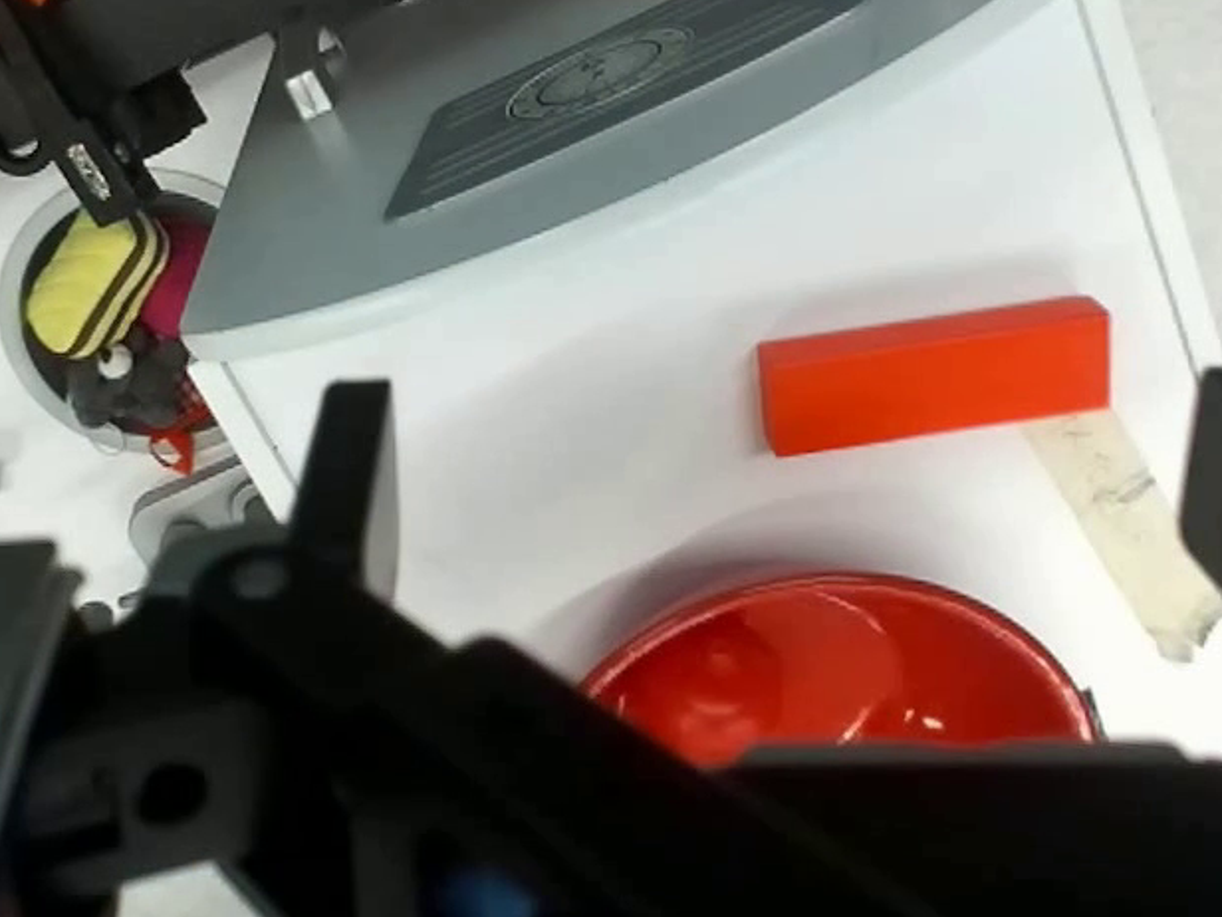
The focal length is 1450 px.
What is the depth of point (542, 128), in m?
0.391
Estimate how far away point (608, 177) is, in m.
0.340
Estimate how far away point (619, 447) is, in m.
0.405
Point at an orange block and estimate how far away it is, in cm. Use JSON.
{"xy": [982, 368], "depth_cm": 38.9}
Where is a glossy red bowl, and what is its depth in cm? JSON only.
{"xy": [806, 659], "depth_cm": 41.4}
